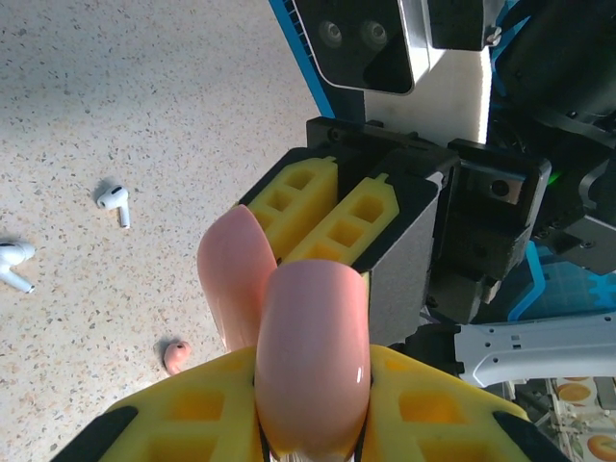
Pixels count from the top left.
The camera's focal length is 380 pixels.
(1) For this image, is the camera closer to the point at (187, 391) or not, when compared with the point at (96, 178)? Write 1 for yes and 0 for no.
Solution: 1
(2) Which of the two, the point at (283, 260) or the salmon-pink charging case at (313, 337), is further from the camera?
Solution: the point at (283, 260)
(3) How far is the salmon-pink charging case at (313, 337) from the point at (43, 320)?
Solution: 23.7 centimeters
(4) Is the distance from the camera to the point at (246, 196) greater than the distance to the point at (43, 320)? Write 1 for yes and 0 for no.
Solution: 0
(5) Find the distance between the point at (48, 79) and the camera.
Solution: 26.4 centimeters
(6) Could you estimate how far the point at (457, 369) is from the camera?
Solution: 42.6 centimeters
